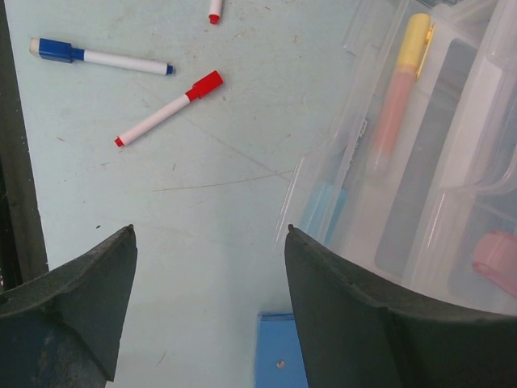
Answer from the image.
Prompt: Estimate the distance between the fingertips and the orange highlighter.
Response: Close to 21.6 cm.

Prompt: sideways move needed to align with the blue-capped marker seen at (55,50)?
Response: That's 12.2 cm left.

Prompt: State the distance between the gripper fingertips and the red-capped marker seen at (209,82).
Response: That's about 18.5 cm.

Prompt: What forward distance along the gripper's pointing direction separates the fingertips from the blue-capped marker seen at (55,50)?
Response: Still 17.7 cm.

